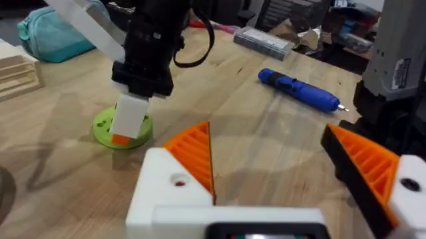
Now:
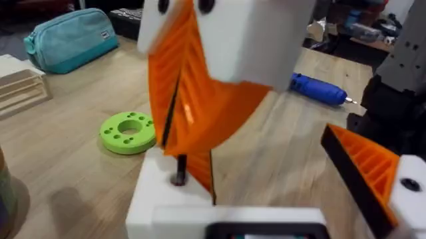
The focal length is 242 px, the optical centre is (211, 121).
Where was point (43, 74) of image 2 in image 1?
[36, 61]
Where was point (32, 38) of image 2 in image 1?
[27, 24]
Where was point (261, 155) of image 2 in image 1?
[254, 156]
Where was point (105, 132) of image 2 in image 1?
[98, 125]
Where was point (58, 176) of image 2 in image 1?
[47, 166]
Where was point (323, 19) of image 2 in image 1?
[319, 27]
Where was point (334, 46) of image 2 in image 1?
[328, 54]
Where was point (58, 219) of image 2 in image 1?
[45, 211]
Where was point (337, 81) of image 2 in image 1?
[330, 88]
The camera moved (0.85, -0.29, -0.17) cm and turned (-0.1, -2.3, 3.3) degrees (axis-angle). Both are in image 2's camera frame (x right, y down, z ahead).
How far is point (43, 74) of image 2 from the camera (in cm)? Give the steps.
Match in image 1: (36, 61)
Lens distortion: small
Corrected for the turn = (36, 61) rotated by (0.1, 2.3, -3.3) degrees = (47, 72)
Disparity in x = 47 - 43 = 4 px, too small to triangulate
Depth ≈ 42.4 cm
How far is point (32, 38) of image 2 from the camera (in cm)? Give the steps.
Match in image 1: (27, 24)
Lens distortion: small
Corrected for the turn = (27, 24) rotated by (0.1, 2.3, -3.3) degrees = (37, 37)
Disparity in x = 37 - 32 = 5 px, too small to triangulate
Depth ≈ 47.5 cm
